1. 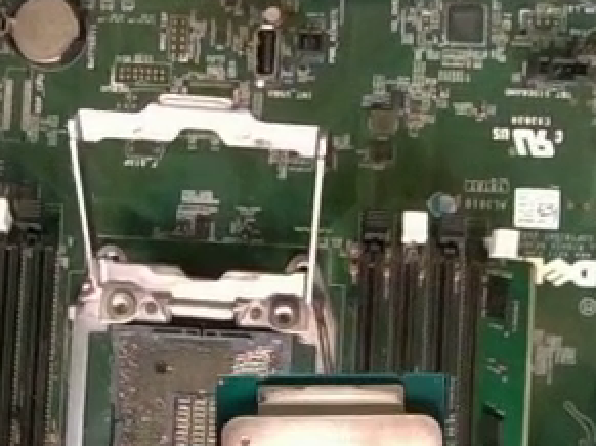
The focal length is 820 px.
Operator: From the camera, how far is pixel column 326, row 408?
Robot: 16.1 centimeters.
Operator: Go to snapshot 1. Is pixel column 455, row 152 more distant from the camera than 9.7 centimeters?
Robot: Yes.
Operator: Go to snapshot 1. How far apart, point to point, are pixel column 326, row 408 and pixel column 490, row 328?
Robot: 7.8 centimeters.
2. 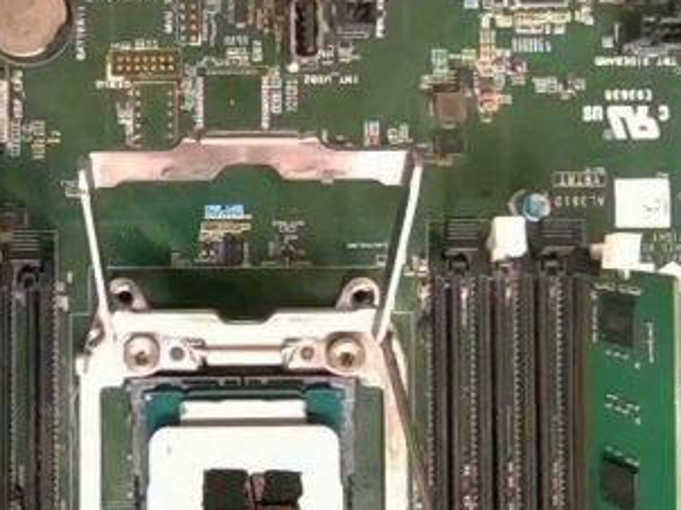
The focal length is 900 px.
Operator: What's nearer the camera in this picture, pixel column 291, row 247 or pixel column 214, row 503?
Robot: Pixel column 214, row 503.
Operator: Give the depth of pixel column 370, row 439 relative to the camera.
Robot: 21.5 centimeters.
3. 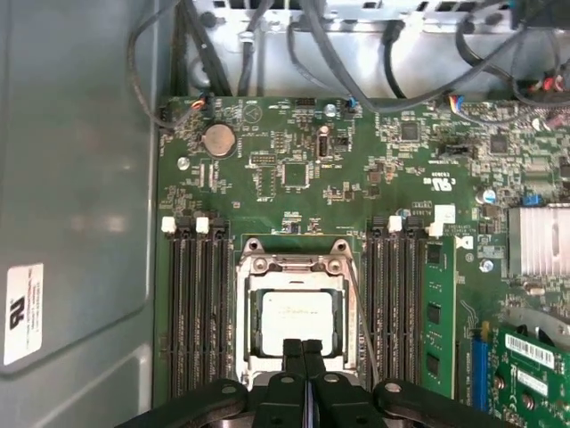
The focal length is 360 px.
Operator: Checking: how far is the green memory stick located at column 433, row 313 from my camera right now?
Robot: 20.5 centimeters.
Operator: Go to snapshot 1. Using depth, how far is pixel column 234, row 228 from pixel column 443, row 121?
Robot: 6.8 centimeters.
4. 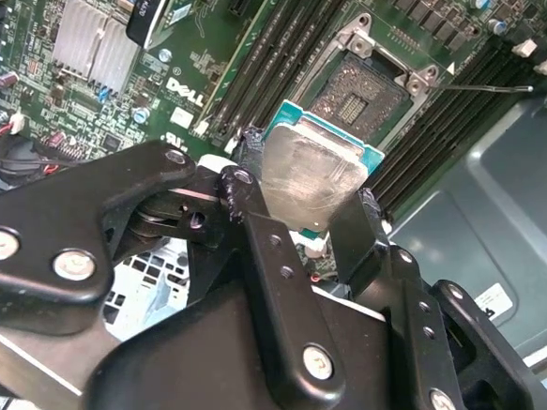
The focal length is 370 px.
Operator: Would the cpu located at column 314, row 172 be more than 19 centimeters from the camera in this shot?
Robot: No.
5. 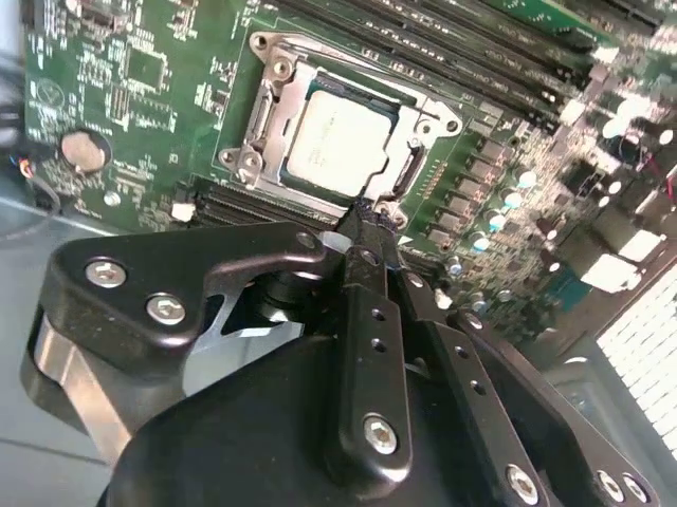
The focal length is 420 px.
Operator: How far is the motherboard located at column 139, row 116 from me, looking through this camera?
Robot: 19.8 centimeters.
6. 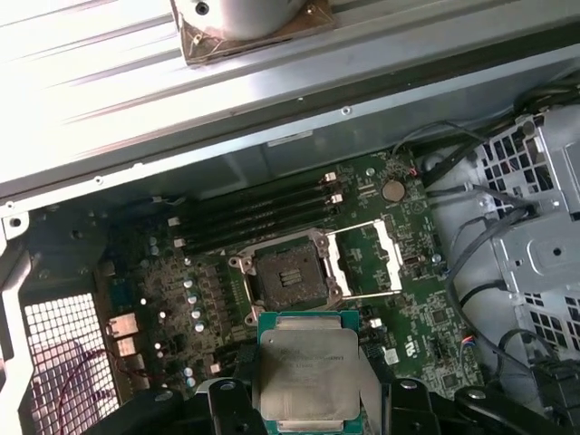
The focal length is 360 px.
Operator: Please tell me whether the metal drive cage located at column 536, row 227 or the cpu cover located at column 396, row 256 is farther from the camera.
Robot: The cpu cover.
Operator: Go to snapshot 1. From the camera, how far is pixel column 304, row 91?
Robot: 23.6 centimeters.
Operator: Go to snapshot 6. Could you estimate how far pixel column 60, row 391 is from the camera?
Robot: 23.4 centimeters.
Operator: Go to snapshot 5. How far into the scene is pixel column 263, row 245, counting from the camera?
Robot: 9.9 centimeters.
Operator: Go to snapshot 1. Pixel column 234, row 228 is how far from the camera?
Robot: 23.7 centimeters.
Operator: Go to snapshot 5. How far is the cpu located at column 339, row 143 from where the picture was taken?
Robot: 19.4 centimeters.
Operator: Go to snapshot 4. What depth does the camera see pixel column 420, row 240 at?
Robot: 27.2 centimeters.
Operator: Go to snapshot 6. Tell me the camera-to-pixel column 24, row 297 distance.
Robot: 22.1 centimeters.
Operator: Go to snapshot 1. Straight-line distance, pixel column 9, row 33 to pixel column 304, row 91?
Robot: 8.7 centimeters.
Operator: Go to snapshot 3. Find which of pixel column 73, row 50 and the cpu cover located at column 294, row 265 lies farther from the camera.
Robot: The cpu cover located at column 294, row 265.
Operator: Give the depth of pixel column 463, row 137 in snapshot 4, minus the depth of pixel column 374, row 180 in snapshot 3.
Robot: 3.4 centimeters.
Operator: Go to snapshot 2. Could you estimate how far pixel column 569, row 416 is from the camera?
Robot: 21.8 centimeters.
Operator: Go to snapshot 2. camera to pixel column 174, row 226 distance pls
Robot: 20.8 centimeters.
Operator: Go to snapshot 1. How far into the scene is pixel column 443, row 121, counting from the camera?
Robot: 23.6 centimeters.
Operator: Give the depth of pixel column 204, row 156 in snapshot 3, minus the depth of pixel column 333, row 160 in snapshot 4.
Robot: 8.7 centimeters.
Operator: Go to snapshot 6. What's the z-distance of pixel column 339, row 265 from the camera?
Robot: 32.7 centimeters.
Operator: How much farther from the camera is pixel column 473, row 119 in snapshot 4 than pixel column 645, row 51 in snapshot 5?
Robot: 7.6 centimeters.
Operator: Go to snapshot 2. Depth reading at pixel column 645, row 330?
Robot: 19.6 centimeters.
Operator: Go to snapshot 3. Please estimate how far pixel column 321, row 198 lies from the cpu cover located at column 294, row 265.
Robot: 4.6 centimeters.
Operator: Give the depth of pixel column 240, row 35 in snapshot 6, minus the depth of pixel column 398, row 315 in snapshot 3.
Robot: 14.1 centimeters.
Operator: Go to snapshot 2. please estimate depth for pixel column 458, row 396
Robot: 21.7 centimeters.
